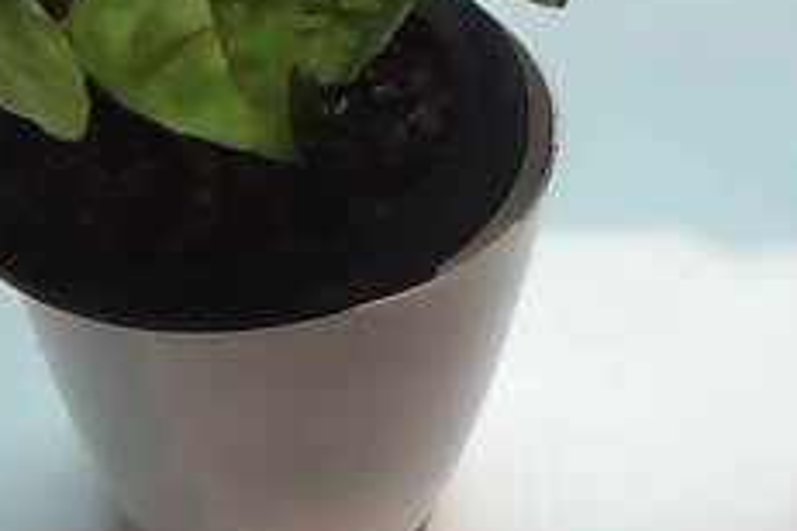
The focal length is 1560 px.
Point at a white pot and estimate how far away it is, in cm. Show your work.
Pixel: (284, 456)
Endpoints: (107, 483), (523, 267)
Apparent size = √((523 - 107)² + (483 - 267)²) = 469 px
Real size ≈ 11.2 cm
Distance = focal length · real size / apparent size = 1560 · 11.2 / 469 = 37.3 cm
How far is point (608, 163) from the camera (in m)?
0.535
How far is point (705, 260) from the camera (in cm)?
50.0
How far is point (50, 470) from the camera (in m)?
0.428
